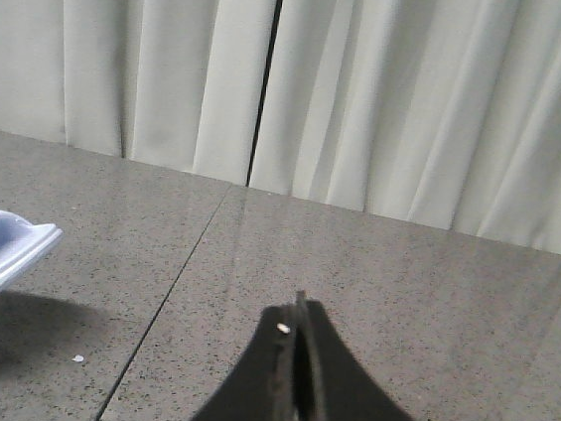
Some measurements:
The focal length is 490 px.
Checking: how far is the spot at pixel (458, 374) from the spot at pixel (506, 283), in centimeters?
About 23.8 centimeters.

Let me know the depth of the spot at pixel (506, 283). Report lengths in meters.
About 0.635 meters.

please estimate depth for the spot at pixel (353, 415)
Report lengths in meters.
About 0.070 meters.

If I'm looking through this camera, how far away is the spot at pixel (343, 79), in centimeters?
About 69.8 centimeters.

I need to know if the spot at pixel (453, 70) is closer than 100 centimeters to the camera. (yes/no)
Yes.

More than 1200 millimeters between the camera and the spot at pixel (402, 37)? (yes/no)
No.

